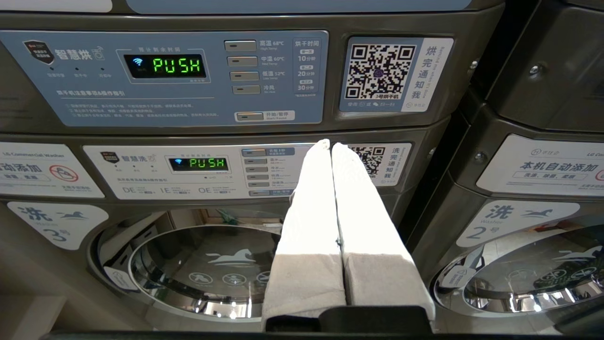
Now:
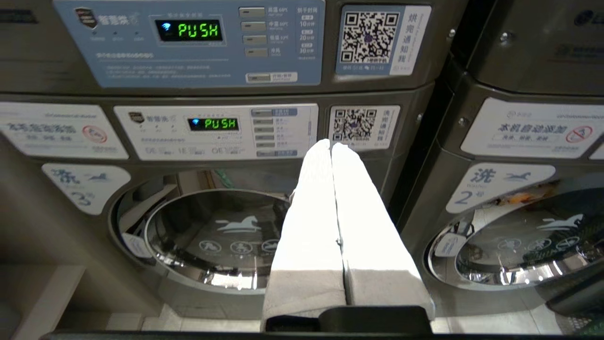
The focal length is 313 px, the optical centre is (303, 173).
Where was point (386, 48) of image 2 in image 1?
[398, 83]
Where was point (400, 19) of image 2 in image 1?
[416, 52]
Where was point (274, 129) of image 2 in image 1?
[268, 169]
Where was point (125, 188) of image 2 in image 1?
[103, 225]
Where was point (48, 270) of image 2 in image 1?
[25, 301]
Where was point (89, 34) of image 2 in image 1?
[45, 70]
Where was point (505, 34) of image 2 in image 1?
[535, 67]
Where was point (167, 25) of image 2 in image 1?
[139, 60]
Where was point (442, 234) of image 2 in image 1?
[450, 267]
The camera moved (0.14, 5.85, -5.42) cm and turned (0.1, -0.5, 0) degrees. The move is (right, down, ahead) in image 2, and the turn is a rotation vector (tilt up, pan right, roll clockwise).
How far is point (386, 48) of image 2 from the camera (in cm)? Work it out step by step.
In image 1: (398, 83)
Lens distortion: small
Corrected for the turn = (398, 83) rotated by (-0.1, 0.5, 0) degrees = (401, 83)
Shift in y = 83 − 48 = 35 px
Pixels from centre = 83 − 173 = -90 px
Depth = (focal length × move down − pixels from centre × move ahead) ÷ shift = (313 × 5.85 − (-90) × (-5.42)) ÷ 35 = (1831.05 − 487.8) ÷ 35 = 1343.25 ÷ 35 = 38.4 cm
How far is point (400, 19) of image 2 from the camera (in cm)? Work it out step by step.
In image 1: (416, 52)
Lens distortion: small
Corrected for the turn = (416, 52) rotated by (-0.1, 0.5, 0) degrees = (419, 52)
Shift in y = 52 − 19 = 33 px
Pixels from centre = 52 − 173 = -121 px
Depth = (focal length × move down − pixels from centre × move ahead) ÷ shift = (313 × 5.85 − (-121) × (-5.42)) ÷ 33 = (1831.05 − 655.82) ÷ 33 = 1175.23 ÷ 33 = 35.6 cm
